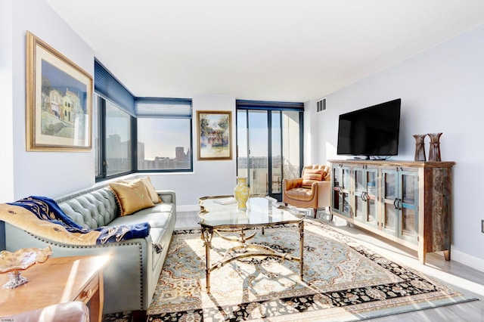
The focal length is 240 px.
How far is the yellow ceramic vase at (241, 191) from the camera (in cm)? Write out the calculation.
Edges: (241, 177), (241, 209)
Actual size ~ 37.8 cm
Apparent size = 209 - 177 = 32 px
Depth = focal length * actual size / apparent size = 240 * 37.8 / 32 = 283.5 cm
